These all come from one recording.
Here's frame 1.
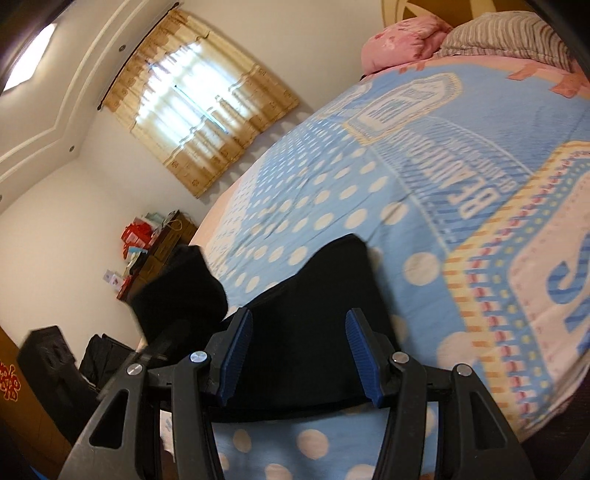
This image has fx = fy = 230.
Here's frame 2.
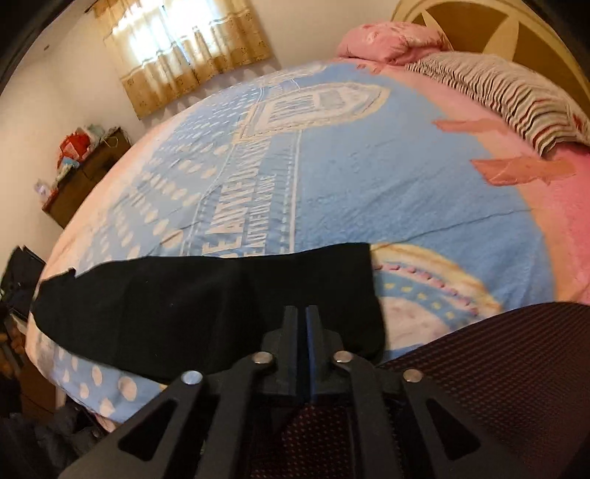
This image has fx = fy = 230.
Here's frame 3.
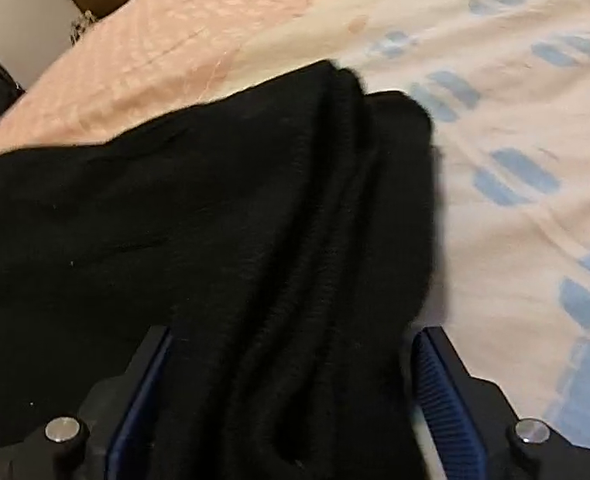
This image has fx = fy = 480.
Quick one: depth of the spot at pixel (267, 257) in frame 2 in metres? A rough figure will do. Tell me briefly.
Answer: I'd estimate 0.2 m.
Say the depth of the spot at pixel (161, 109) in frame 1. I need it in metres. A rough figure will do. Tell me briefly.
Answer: It's 1.8 m away.
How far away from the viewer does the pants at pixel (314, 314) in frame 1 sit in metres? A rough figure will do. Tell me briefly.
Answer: Roughly 0.2 m from the viewpoint.
